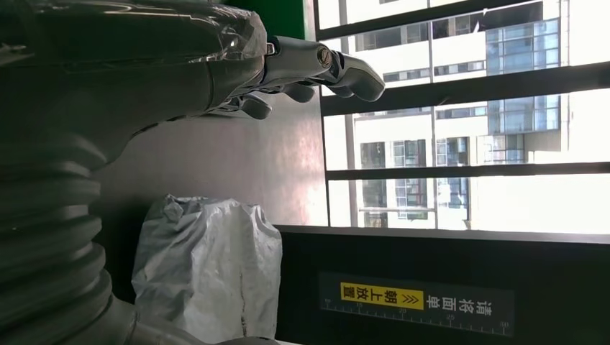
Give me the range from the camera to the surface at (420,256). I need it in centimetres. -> 31.0 centimetres
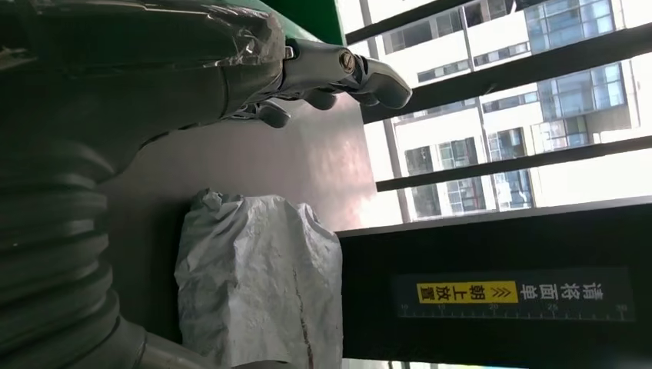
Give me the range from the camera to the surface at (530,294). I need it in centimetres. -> 28.3 centimetres
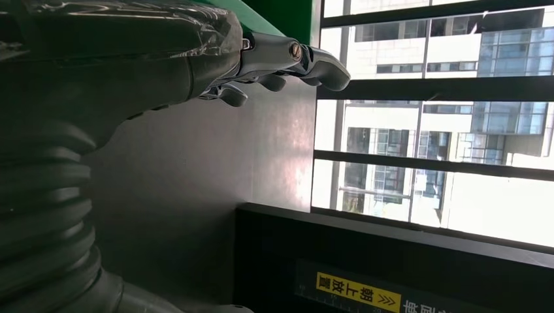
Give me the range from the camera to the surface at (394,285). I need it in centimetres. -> 27.6 centimetres
